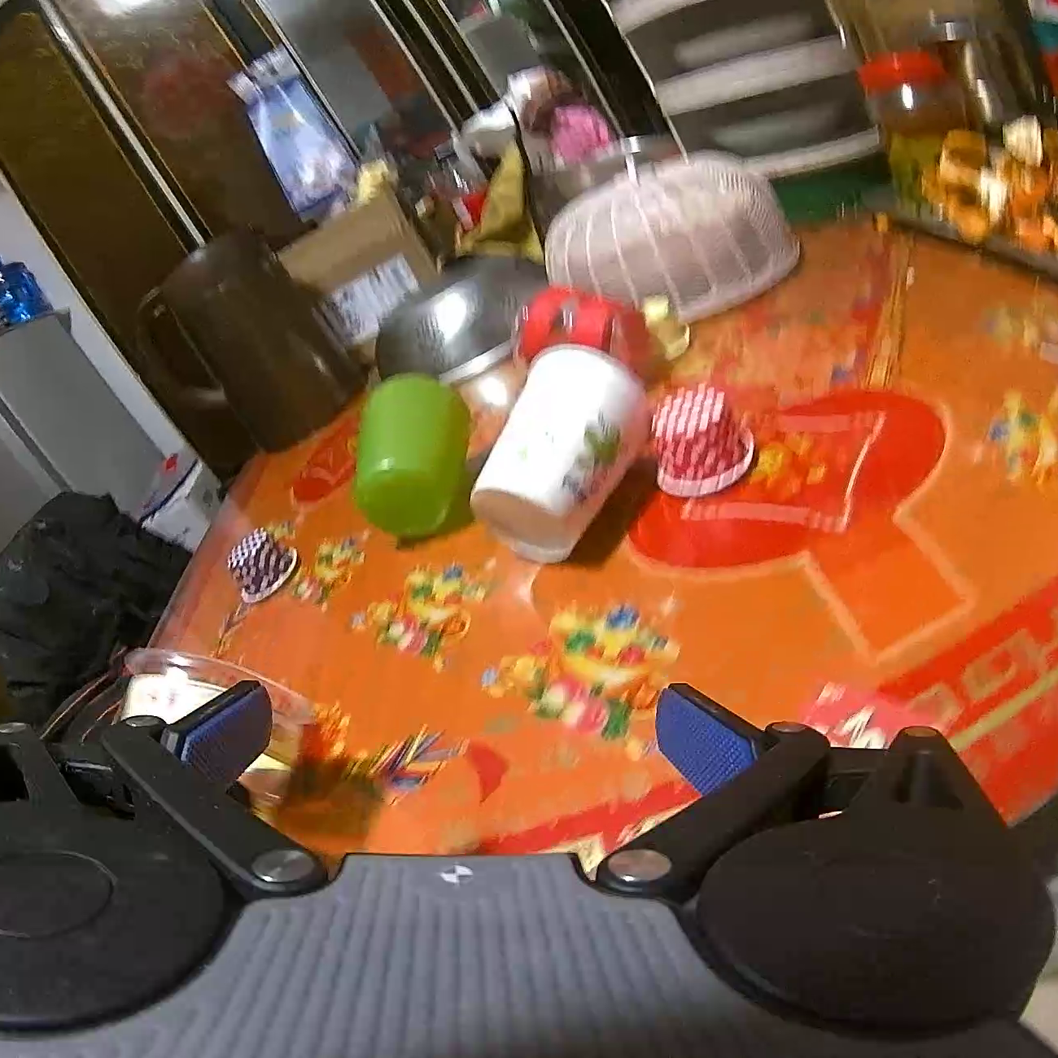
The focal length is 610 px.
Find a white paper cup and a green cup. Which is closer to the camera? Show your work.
White paper cup: at (574, 431), depth ≈ 25.1 cm
Green cup: at (416, 424), depth ≈ 33.9 cm
Depths: 25.1 < 33.9
Closer: white paper cup
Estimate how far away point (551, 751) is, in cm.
20.4
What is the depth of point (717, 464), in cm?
25.0
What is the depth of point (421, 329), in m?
0.561
